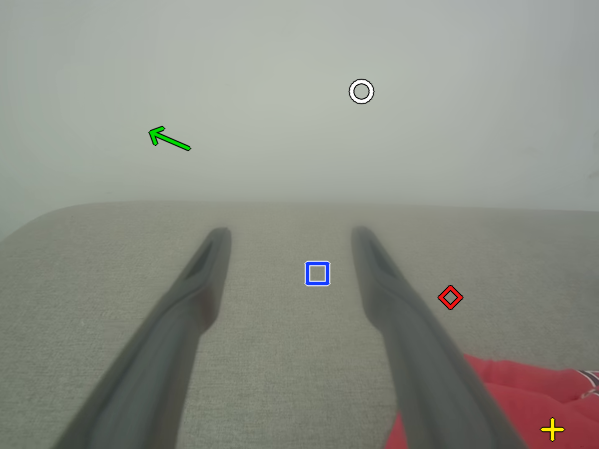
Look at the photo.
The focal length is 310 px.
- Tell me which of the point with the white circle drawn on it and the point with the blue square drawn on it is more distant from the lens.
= point with the white circle drawn on it
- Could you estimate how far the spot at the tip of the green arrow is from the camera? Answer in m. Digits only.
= 0.600
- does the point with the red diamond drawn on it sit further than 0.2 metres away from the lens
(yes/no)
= yes
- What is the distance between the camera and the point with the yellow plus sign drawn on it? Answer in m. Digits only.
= 0.190
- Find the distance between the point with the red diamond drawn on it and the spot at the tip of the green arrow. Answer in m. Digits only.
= 0.591
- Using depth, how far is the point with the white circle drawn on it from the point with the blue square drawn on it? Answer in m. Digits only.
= 0.401
